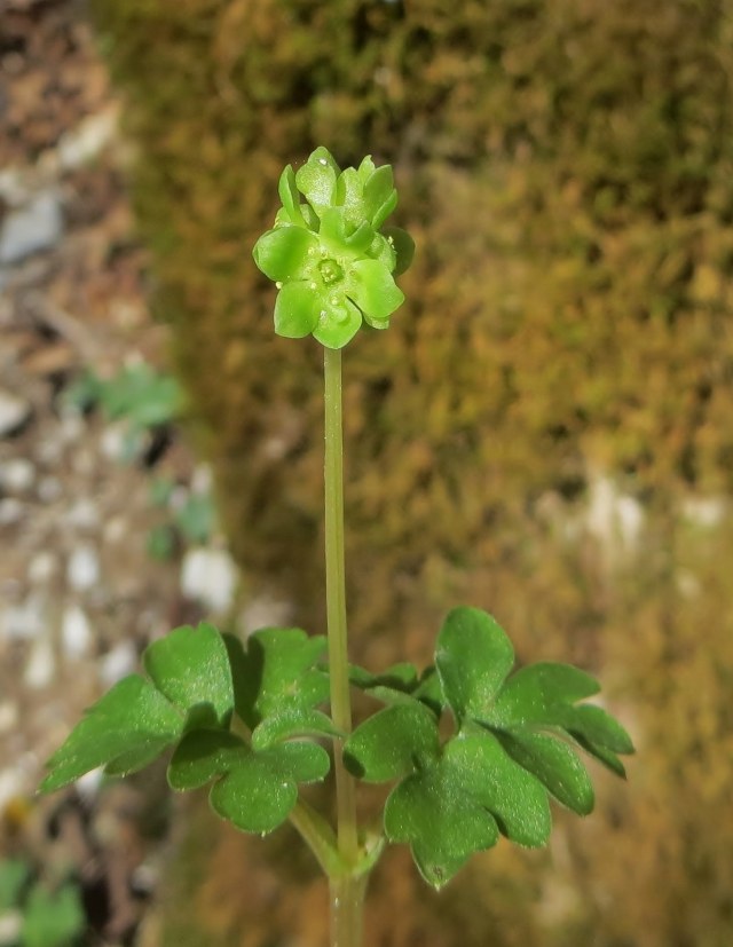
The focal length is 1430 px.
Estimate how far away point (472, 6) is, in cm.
10.7
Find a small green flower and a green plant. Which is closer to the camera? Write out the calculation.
Small green flower: pixel (333, 251), depth ≈ 6.0 cm
Green plant: pixel (131, 401), depth ≈ 17.8 cm
Compare the depths: 6.0 < 17.8
Closer: small green flower
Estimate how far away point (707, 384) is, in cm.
11.5
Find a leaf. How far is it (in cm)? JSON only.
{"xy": [246, 776], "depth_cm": 6.2}
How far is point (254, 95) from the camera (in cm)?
11.4
